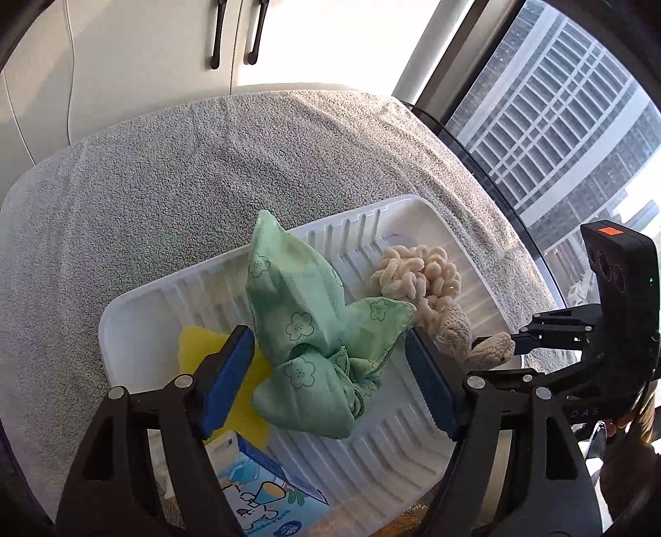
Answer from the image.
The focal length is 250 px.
Of the green flowered cloth seen at (314, 335) and the grey towel seen at (207, 174), the one farther from the camera is the grey towel.
In this photo, of pixel (469, 360) and pixel (170, 450), the one closer to the camera is pixel (170, 450).
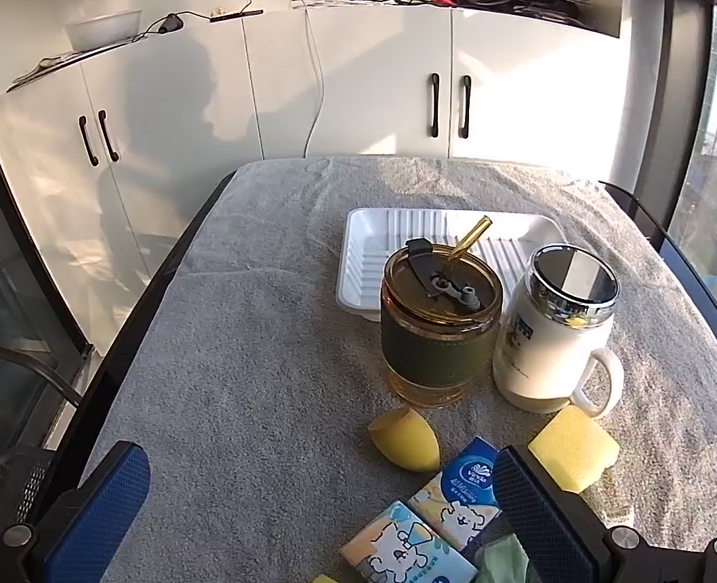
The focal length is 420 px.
Of pixel (318, 346) and the tumbler seen at (434, 329), the one farther from the camera is pixel (318, 346).
In this photo, of pixel (153, 268) and pixel (343, 53), the one closer to the camera is pixel (343, 53).
